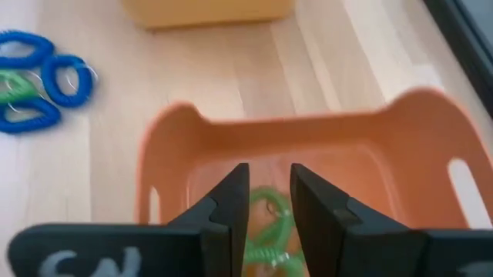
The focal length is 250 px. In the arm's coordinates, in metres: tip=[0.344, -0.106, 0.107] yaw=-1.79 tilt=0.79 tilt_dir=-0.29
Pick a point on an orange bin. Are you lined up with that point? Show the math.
Orange bin: pixel (308, 154)
Spot straight below the gripper: (248, 216)
Offset right in the image ≈ 0.054 m
Offset up in the image ≈ 0.055 m
Image right, in the arm's axes = (cos(yaw), sin(yaw)) = (cos(-1.79), sin(-1.79)) = (-0.217, -0.976)
Image up, in the arm's axes = (-sin(yaw), cos(yaw)) = (0.976, -0.217)
Move = offset right * image right + offset up * image up = 0.054 * (-0.217, -0.976) + 0.055 * (0.976, -0.217) = (0.042, -0.065) m
Goal = tip + move = (0.344, -0.106) + (0.042, -0.065) = (0.386, -0.171) m
Length of the move = sqrt(0.042^2 + (-0.065)^2) = 0.077 m
Lined up (within 0.02 m)? 0.077 >= 0.02, so no
